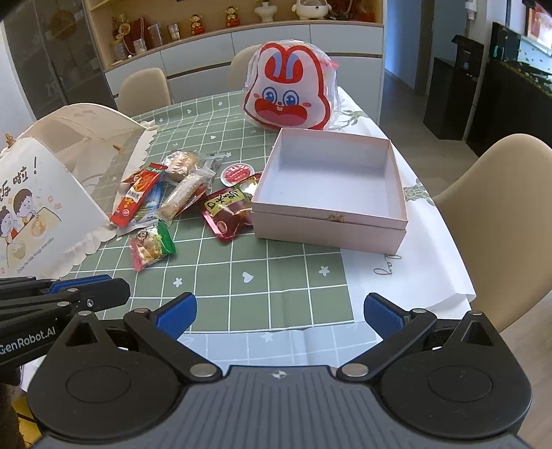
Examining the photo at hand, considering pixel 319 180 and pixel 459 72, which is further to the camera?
pixel 459 72

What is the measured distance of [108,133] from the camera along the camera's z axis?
648mm

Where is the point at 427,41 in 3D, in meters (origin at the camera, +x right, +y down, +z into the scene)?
(1.670, -2.172, 1.932)

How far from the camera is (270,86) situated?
472 millimetres

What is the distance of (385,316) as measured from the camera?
0.329 feet

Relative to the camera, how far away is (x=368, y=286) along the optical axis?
0.31 m

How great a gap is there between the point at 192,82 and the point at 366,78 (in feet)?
3.31

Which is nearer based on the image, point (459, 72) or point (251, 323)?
point (251, 323)

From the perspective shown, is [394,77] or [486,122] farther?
[394,77]

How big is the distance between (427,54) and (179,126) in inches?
117.95

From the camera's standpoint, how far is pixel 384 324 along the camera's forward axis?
0.332 ft

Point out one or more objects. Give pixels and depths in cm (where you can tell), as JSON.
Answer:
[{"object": "green-and-red packet", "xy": [151, 245], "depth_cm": 35.7}, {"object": "dark red packet", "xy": [227, 210], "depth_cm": 38.3}, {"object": "empty pink box", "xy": [328, 227], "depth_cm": 31.8}, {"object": "white paper gift bag", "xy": [37, 207]}, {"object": "bunny-face bag", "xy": [289, 93], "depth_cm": 46.6}, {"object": "long red packet", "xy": [137, 194], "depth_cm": 41.7}]

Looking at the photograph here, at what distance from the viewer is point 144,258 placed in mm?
345

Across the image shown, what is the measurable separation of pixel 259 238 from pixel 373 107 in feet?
4.70

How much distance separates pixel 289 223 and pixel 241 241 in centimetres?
8.2

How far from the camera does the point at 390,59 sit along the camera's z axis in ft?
8.82

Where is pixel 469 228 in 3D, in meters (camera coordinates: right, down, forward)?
(0.512, -0.015, 0.557)

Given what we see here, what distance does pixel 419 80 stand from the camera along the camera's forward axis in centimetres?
233.1
